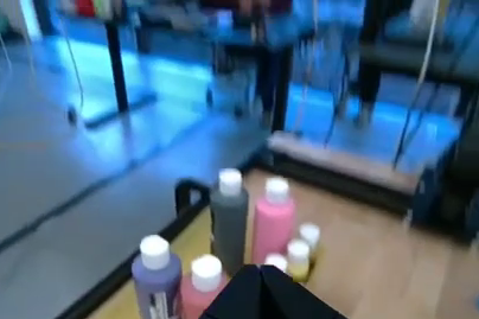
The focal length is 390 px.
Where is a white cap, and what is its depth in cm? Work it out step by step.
Position in the image: (154, 246)
Edge pixels: (154, 235), (154, 269)
Apparent size = 269 - 235 = 34 px
Real size: about 3.3 cm
Depth = focal length * real size / apparent size = 390 * 3.3 / 34 = 37.9 cm
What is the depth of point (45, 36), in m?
4.662
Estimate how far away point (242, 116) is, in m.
3.091
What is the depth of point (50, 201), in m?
2.132
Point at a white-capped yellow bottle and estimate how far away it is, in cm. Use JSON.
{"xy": [297, 246], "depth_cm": 46.5}
